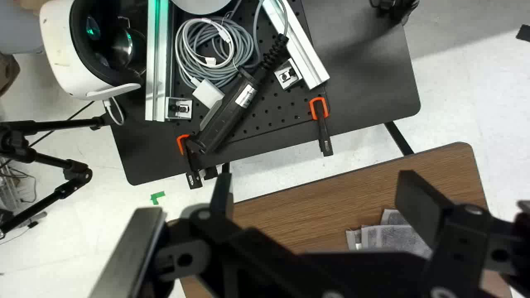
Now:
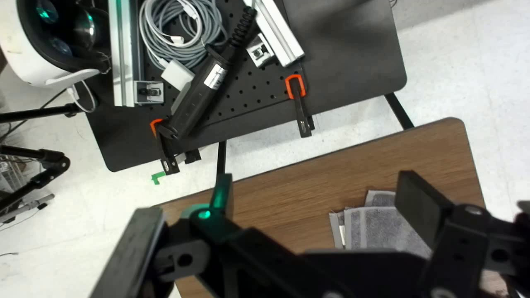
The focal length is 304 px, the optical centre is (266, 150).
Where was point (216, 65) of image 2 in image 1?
[248, 85]
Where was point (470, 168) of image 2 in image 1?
[478, 190]
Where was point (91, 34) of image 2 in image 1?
[128, 52]
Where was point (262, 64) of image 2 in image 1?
[289, 87]
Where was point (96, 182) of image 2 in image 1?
[93, 201]
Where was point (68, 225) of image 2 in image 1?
[58, 245]
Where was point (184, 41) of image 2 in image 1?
[216, 62]
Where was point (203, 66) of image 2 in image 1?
[235, 85]
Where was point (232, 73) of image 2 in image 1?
[259, 94]
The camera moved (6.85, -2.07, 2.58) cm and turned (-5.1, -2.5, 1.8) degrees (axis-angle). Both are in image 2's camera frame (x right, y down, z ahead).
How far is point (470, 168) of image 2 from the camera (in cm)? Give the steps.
Match in image 1: (478, 190)
Lens distortion: small
With the camera's turn undone = (478, 190) rotated by (5.1, 2.5, -1.8) degrees = (498, 157)
Parallax in x = 498 − 470 = 28 px
Pixels from centre = 498 − 266 = 232 px
Depth = (focal length × move right − pixels from centre × move ahead) ÷ parallax = (304 × 6.85 − 232 × 2.58) ÷ 28 = (2082.4 − 598.56) ÷ 28 = 1483.84 ÷ 28 = 53.0 cm
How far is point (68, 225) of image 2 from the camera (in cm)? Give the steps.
Match in image 1: (58, 245)
Lens distortion: small
With the camera's turn undone = (58, 245) rotated by (5.1, 2.5, -1.8) degrees = (84, 220)
Parallax in x = 84 − 68 = 16 px
Pixels from centre = 84 − 266 = -182 px
Depth = (focal length × move right − pixels from centre × move ahead) ÷ parallax = (304 × 6.85 − (-182) × 2.58) ÷ 16 = (2082.4 − (-469.56)) ÷ 16 = 2551.96 ÷ 16 = 159.5 cm
